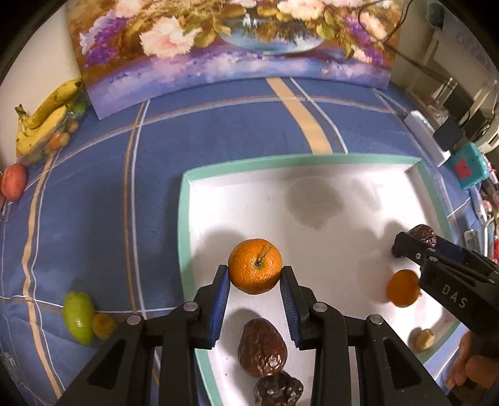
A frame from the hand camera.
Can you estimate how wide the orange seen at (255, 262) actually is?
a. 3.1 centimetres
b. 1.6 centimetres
a.

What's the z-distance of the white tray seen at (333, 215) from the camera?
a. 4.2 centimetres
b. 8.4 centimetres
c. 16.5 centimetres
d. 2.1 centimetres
c.

